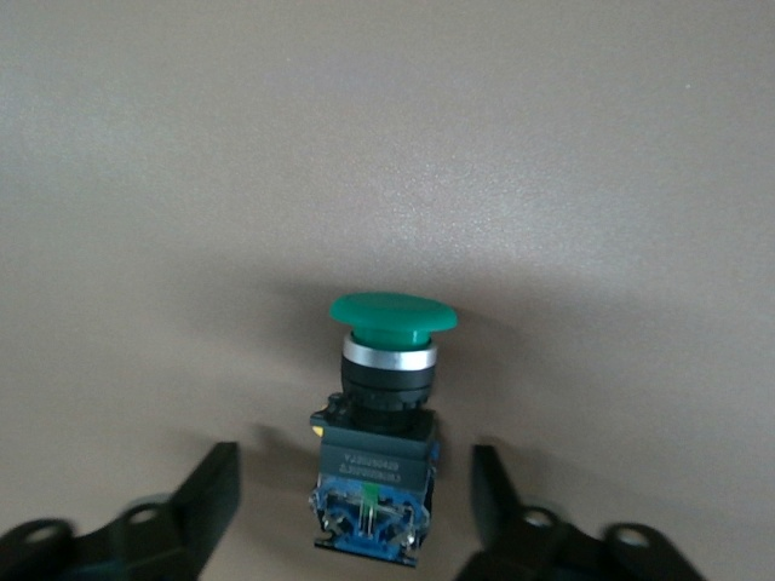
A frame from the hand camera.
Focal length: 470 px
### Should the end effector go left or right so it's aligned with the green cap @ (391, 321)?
Right.

